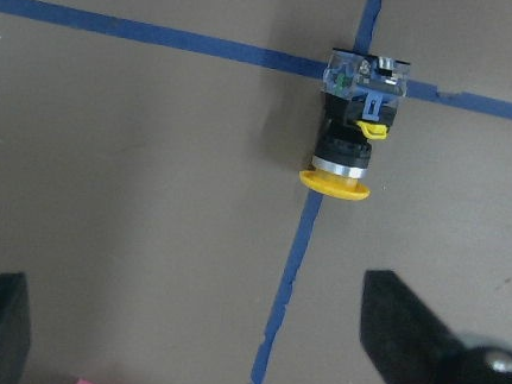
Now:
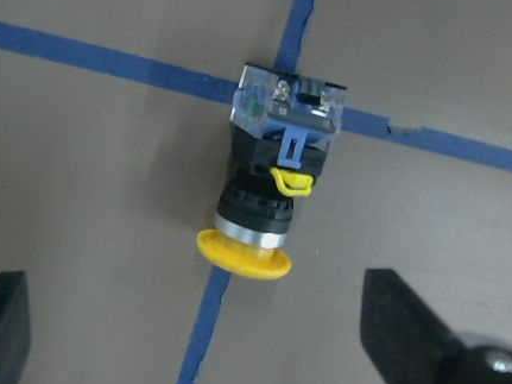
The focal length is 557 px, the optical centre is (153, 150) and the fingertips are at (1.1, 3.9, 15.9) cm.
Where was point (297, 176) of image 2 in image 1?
[376, 126]
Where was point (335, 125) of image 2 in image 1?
[403, 90]
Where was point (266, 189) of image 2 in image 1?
[354, 136]
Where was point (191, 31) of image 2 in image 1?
[293, 28]
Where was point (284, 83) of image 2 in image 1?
[366, 62]
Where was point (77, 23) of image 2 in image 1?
[214, 25]
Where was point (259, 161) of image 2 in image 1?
[350, 116]
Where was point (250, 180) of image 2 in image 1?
[342, 130]
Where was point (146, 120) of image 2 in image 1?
[260, 92]
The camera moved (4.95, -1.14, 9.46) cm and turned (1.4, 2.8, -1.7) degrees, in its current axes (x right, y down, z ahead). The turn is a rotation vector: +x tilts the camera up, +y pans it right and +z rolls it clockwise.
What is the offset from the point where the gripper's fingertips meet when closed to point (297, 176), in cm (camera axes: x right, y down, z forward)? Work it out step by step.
In image 1: (376, 126)
Lens distortion: small
Corrected for the turn = (376, 126) rotated by (-1.4, -2.8, 1.7) degrees = (345, 146)
Shift in x = 345 − 297 = 48 px
Pixels from centre = 345 − 153 = 192 px
Depth = (focal length × move right − pixels from centre × move ahead) ÷ shift = (557 × 4.95 − 192 × 9.46) ÷ 48 = (2757.15 − 1816.32) ÷ 48 = 940.83 ÷ 48 = 19.6 cm
Right of the camera = (x − centre x) × depth ÷ focal length = (297 − 153) × 19.6 ÷ 557 = 5.1 cm
Down from the camera = (y − centre y) × depth ÷ focal length = (176 − 150) × 19.6 ÷ 557 = 0.9 cm
From the fingertips = (right, down, depth) − fingertips = (5.1, 0.9, 19.6) − (1.1, 3.9, 15.9) = (4.0, -3.0, 3.7) cm
Between the fingers? no
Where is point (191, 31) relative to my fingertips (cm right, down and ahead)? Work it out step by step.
In image 1: (293, 28)
Lens distortion: small
Corrected for the turn = (293, 28) rotated by (-1.4, -2.8, 1.7) degrees = (267, 47)
Shift in x = 267 − 191 = 76 px
Pixels from centre = 267 − 153 = 114 px
Depth = (focal length × move right − pixels from centre × move ahead) ÷ shift = (557 × 4.95 − 114 × 9.46) ÷ 76 = (2757.15 − 1078.44) ÷ 76 = 1678.71 ÷ 76 = 22.1 cm
Right of the camera = (x − centre x) × depth ÷ focal length = (191 − 153) × 22.1 ÷ 557 = 1.5 cm
Down from the camera = (y − centre y) × depth ÷ focal length = (31 − 150) × 22.1 ÷ 557 = -4.7 cm
From the fingertips = (right, down, depth) − fingertips = (1.5, -4.7, 22.1) − (1.1, 3.9, 15.9) = (0.4, -8.6, 6.2) cm
Between the fingers? no
